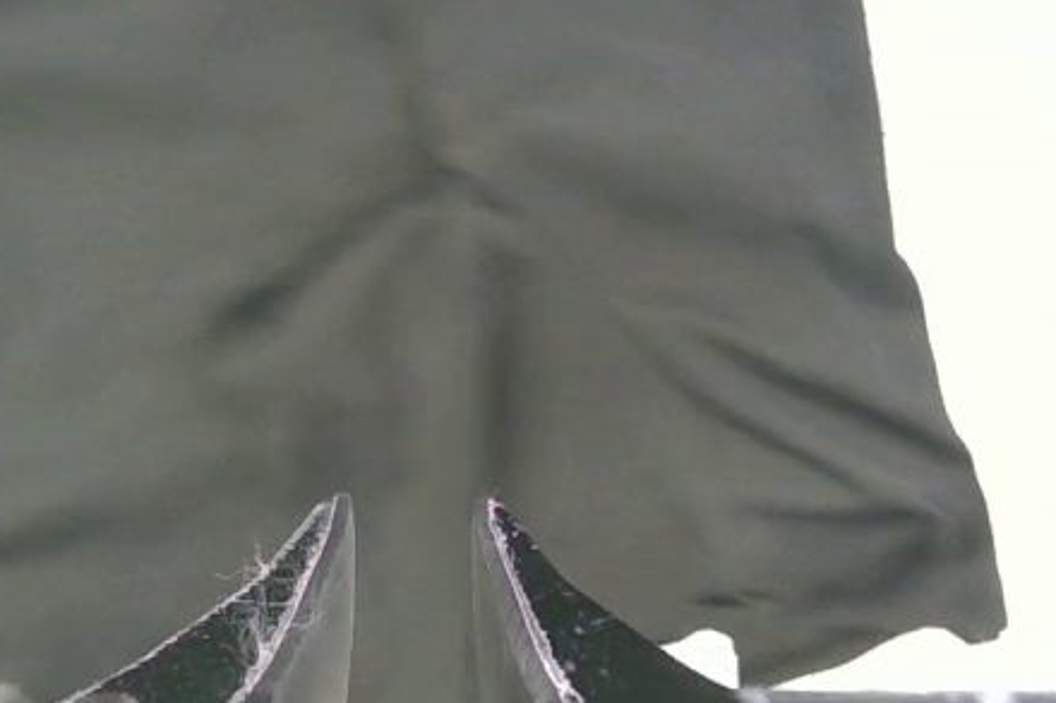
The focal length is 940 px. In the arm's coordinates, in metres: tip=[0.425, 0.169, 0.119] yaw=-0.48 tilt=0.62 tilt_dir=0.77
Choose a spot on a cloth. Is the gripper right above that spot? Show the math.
Cloth: at (147, 185)
Going straight down, the gripper lands at: (327, 374)
Offset right in the picture ≈ -0.042 m
Offset up in the picture ≈ 0.049 m
Picture right, in the arm's axes = (cos(yaw), sin(yaw)) = (cos(-0.48), sin(-0.48)) = (0.887, -0.462)
Picture up, in the arm's axes = (-sin(yaw), cos(yaw)) = (0.462, 0.887)
Move = offset right × picture right + offset up × picture up = -0.042 × (0.887, -0.462) + 0.049 × (0.462, 0.887) = (-0.015, 0.063) m
New position = tip + move = (0.425, 0.169) + (-0.015, 0.063) = (0.410, 0.232) m
Length of the move = √((-0.015)² + 0.063²) = 0.065 m
Lined up (within 0.02 m)? 0.065 ≥ 0.02, so no
